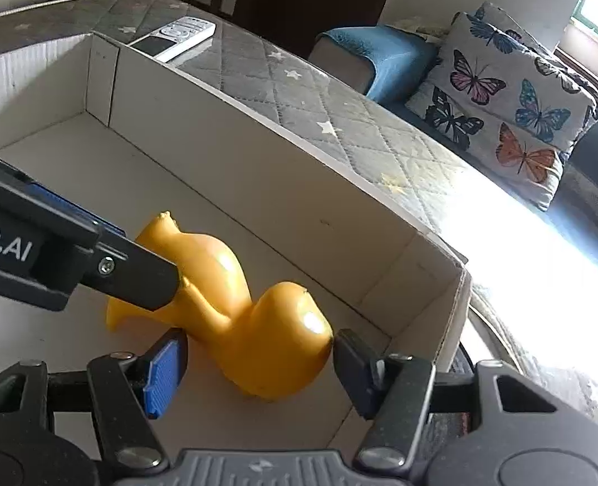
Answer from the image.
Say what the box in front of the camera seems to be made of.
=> The box seems to be made of cardboard.
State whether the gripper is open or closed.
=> The gripper is open, with its two fingers spread apart.
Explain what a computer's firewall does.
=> A firewall monitors network traffic and blocks connections that its rules don't allow.
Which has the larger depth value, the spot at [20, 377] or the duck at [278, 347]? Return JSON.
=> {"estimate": "duck at [278, 347]"}
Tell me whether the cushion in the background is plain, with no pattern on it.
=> No, it has butterflies on it.
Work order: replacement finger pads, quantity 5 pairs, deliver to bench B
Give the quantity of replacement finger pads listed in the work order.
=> The work order lists 5 pairs of replacement finger pads.
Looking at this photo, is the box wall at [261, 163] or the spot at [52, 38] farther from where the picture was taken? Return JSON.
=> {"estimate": "spot at [52, 38]"}
